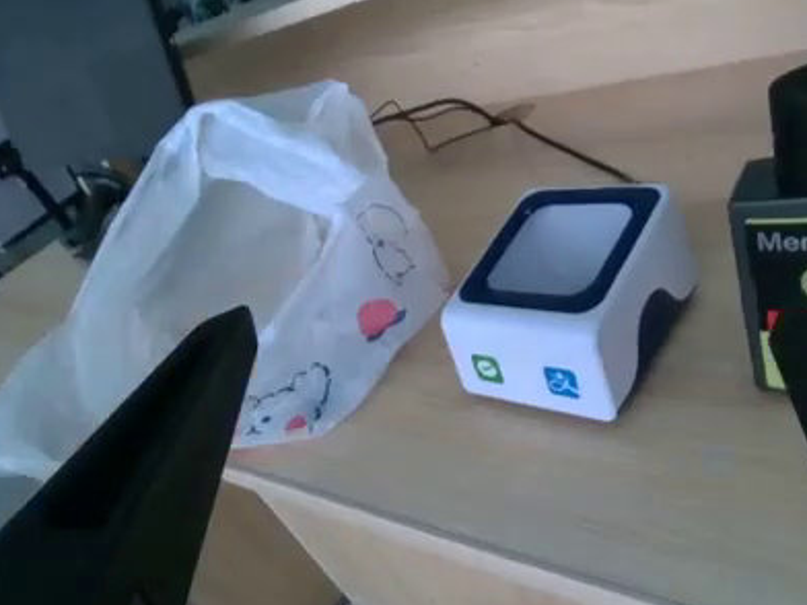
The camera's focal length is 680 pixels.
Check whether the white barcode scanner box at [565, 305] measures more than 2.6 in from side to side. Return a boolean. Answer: true
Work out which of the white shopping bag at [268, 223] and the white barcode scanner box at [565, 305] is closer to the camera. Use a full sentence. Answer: Comparing the white shopping bag at [268, 223] with the white barcode scanner box at [565, 305], the nearer to the camera is the white barcode scanner box.
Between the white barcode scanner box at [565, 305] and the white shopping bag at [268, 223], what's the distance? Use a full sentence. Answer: The vector from the white barcode scanner box at [565, 305] to the white shopping bag at [268, 223] has a length of 37.6 cm.
